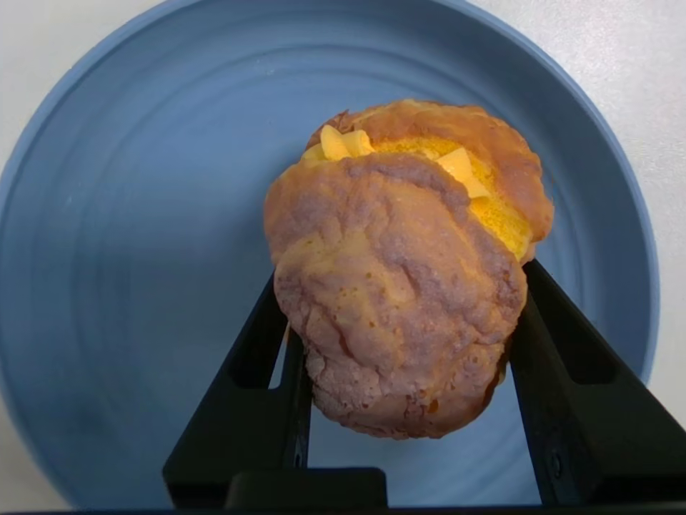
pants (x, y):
Not in view
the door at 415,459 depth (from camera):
Not in this picture
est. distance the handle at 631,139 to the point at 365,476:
No handle visible
puff position in the image:
397,285
